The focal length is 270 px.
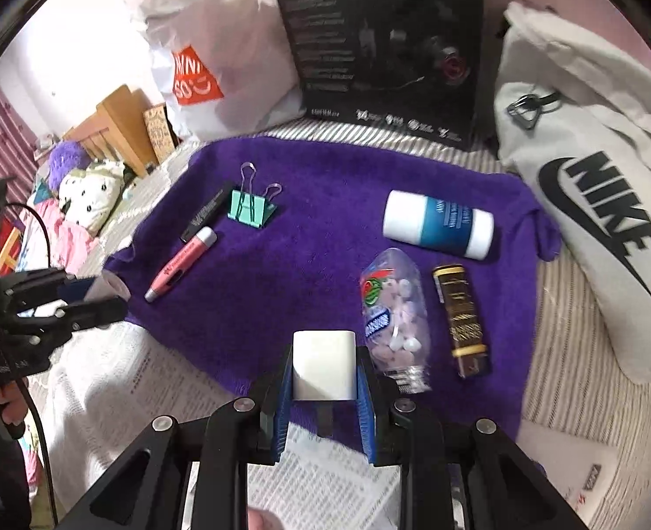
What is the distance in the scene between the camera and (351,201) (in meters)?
0.230

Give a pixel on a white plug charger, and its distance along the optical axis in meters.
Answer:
(324, 364), 0.100 meters

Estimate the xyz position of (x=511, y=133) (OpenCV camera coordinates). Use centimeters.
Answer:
(17.9, -13.1, 19.2)

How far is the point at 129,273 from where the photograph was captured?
210 millimetres

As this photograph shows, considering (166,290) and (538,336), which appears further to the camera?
(166,290)

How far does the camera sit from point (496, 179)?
6.94 inches

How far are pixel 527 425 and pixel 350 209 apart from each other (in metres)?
0.216

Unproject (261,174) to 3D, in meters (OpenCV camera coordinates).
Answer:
(-0.067, -0.096, 0.266)

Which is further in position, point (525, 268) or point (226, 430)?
point (525, 268)

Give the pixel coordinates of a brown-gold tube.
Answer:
[461,320]

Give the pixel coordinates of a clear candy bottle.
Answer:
(396,311)

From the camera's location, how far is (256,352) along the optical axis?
0.568ft

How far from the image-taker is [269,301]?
0.633ft

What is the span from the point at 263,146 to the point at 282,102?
0.353 feet

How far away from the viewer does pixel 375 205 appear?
0.222 metres

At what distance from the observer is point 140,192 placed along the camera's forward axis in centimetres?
34.1

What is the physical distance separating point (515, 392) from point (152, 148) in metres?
0.988

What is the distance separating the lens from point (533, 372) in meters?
0.135

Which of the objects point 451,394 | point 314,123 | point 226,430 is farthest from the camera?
point 314,123

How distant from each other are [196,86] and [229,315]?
27.2cm
